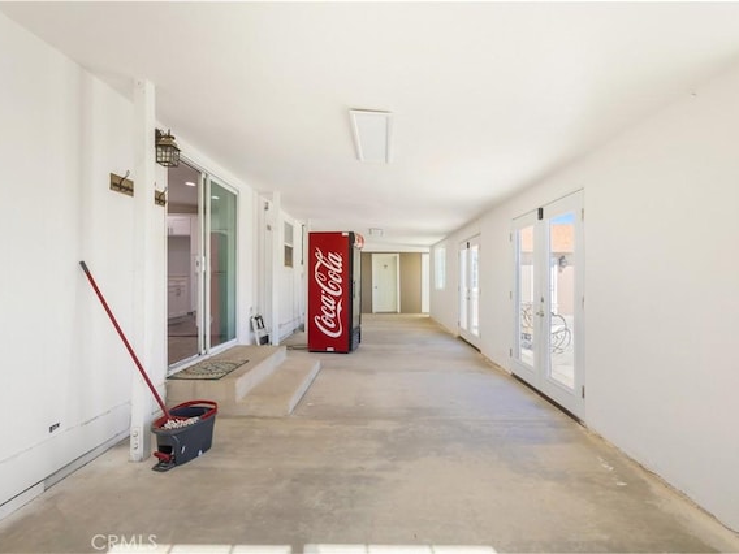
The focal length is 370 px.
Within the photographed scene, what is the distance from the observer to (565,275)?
3.58 meters

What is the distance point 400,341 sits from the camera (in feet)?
24.5

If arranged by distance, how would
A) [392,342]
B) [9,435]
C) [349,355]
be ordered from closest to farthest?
1. [9,435]
2. [349,355]
3. [392,342]

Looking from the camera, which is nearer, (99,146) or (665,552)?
(665,552)

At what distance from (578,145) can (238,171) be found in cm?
346

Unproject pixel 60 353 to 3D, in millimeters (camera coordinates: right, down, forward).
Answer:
(-1770, 437, 2164)

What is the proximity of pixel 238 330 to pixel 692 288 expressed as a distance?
4588mm

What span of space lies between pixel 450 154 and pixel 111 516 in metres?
3.42

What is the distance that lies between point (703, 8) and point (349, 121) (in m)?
1.96

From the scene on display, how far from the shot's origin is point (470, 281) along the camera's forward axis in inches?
294

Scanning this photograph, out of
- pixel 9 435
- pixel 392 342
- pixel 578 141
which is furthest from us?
pixel 392 342

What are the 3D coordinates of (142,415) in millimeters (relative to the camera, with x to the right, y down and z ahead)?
(-1463, 895, 2425)

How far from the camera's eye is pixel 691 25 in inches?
62.4

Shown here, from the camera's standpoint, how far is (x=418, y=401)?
12.3 feet

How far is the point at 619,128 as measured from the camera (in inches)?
103

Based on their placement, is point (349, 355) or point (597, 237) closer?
point (597, 237)

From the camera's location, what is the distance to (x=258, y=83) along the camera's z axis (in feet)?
7.39

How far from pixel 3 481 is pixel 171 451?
2.47ft

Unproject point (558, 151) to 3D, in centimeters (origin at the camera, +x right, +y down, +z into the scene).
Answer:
(162, -107, 312)

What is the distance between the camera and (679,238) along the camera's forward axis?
2129 millimetres

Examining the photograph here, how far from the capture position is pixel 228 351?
4.41 metres

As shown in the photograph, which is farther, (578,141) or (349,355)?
(349,355)

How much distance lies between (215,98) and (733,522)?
147 inches
